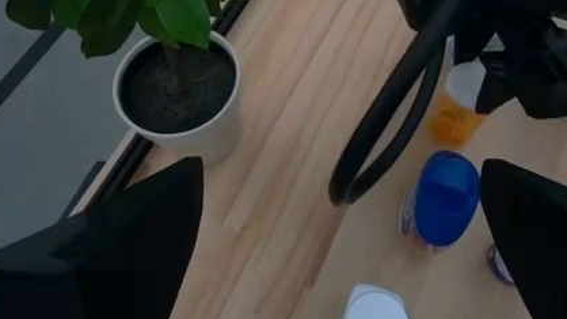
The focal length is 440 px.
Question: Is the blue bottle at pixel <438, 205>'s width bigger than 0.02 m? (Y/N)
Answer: Y

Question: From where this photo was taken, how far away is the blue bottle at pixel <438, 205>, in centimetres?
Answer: 29.6 cm

